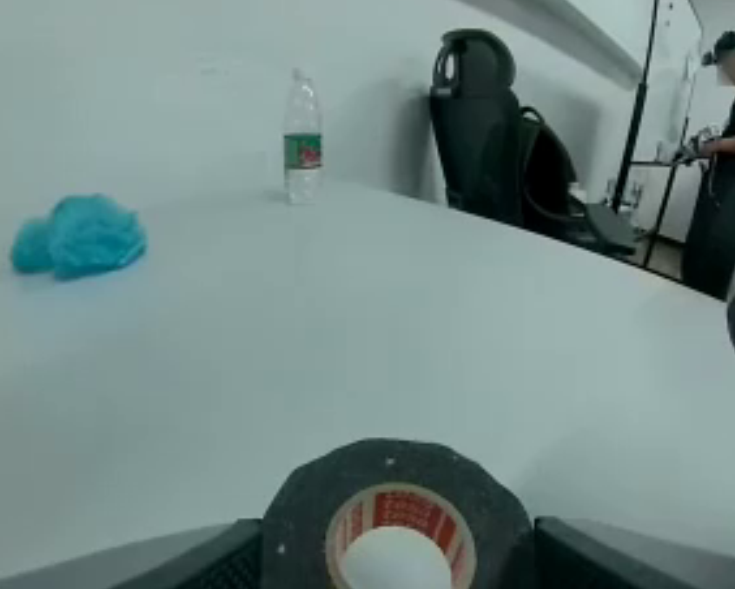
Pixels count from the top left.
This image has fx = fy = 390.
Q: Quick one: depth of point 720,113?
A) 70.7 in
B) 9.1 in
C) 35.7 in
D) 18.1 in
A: A) 70.7 in
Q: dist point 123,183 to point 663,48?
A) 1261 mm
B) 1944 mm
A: B) 1944 mm
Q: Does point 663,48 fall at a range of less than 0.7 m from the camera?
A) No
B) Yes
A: A) No
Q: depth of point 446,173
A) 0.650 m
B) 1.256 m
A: B) 1.256 m
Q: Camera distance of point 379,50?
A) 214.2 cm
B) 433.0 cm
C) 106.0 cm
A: C) 106.0 cm
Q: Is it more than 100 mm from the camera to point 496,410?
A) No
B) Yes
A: B) Yes
